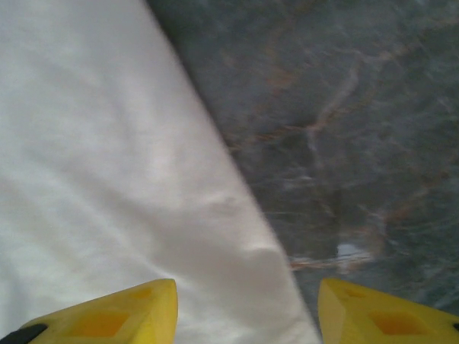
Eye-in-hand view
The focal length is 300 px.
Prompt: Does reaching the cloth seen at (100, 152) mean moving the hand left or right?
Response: Left.

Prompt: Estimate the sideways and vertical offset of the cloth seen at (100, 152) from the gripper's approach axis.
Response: Move 7.3 cm to the left and 2.1 cm up.

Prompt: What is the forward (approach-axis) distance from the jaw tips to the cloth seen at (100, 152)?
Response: The cloth seen at (100, 152) is 6.8 cm ahead.

